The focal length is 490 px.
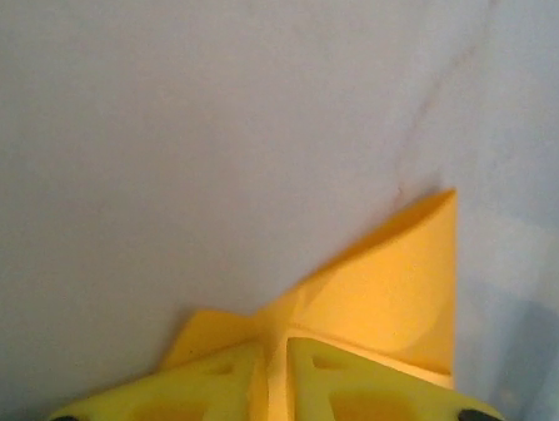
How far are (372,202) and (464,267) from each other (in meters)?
0.053

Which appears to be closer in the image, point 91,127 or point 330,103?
point 91,127

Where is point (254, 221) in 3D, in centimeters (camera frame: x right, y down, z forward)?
(-0.4, 0.2, 8.5)

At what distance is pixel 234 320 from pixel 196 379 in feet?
0.046

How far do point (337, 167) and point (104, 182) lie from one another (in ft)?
0.150

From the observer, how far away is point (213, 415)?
0.065 m

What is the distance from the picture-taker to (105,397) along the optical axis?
69 millimetres

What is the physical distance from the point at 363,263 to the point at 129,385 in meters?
0.052

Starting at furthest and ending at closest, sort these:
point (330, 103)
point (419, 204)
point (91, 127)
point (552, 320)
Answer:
point (552, 320)
point (419, 204)
point (330, 103)
point (91, 127)

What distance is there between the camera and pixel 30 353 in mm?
65

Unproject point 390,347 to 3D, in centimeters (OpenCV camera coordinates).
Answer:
(2.6, 3.2, 12.0)

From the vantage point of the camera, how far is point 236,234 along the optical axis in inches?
3.27

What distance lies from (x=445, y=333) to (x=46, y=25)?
12.3 centimetres

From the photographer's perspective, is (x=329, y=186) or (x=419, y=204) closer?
(x=329, y=186)

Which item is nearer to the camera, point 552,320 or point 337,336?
point 337,336

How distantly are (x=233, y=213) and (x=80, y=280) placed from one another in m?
0.026

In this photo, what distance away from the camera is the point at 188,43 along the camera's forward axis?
67 millimetres

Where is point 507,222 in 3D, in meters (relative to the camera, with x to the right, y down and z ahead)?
(0.070, 0.003, 0.154)

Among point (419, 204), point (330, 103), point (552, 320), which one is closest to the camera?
point (330, 103)

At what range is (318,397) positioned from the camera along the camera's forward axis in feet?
0.228

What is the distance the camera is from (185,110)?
2.74 inches

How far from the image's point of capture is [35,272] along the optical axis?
0.062 m

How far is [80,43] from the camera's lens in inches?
2.26
